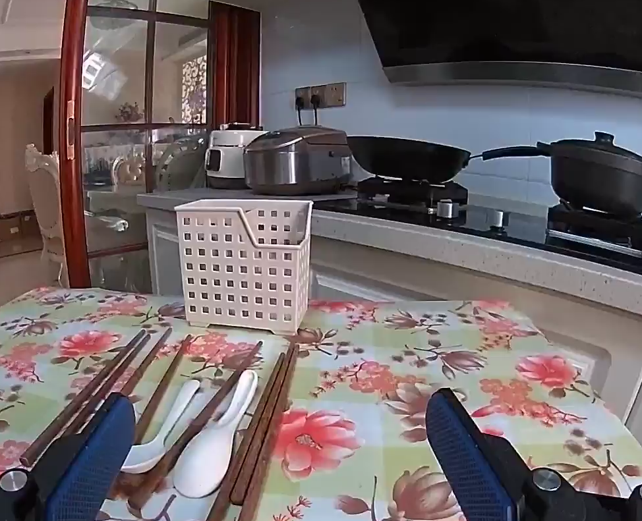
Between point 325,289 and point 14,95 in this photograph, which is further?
point 14,95

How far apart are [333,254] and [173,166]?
114.1cm

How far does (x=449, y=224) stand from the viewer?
682mm

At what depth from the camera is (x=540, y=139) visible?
974 mm

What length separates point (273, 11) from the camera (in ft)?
5.119

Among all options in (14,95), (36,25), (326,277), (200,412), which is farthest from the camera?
(14,95)

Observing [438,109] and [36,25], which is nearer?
[438,109]

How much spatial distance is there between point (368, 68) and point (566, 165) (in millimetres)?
871

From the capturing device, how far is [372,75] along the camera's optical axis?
4.286 ft

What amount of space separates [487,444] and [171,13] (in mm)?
1868

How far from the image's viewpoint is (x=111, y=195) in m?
1.435

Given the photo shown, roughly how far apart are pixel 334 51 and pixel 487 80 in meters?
0.647

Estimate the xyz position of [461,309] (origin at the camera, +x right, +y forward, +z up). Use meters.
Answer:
(0.205, 0.564, -0.068)

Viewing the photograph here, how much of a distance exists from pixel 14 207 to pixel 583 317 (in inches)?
249.17

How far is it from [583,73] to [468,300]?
2.267ft

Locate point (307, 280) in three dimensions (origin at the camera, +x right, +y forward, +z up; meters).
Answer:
(-0.017, 0.503, -0.024)

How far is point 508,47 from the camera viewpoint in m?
0.859

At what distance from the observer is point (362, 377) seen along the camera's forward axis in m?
0.379

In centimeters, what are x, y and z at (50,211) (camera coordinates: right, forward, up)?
(-163.4, 207.7, 33.3)

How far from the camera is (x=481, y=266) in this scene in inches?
22.16

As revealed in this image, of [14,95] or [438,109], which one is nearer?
[438,109]

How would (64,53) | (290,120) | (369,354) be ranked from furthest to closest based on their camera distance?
(290,120), (64,53), (369,354)

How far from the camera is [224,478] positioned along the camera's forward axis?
0.772 ft
